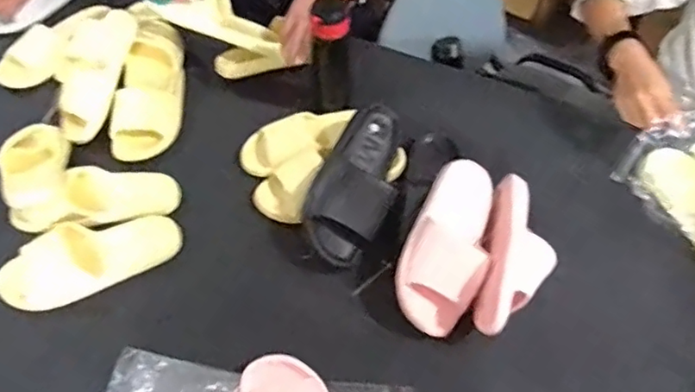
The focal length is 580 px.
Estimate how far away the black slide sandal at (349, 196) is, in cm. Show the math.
Endpoints: (395, 114), (318, 256)
True span: about 24.0 cm
Apparent span = sqrt((395 - 318)^2 + (256 - 114)^2) = 162 px
Distance = focal length * true span / apparent span = 580 * 24.0 / 162 = 85.9 cm
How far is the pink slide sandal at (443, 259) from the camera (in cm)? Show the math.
Endpoints: (487, 171), (412, 324)
True span: about 23.2 cm
Apparent span = sqrt((487 - 412)^2 + (324 - 171)^2) = 170 px
Distance = focal length * true span / apparent span = 580 * 23.2 / 170 = 79.2 cm
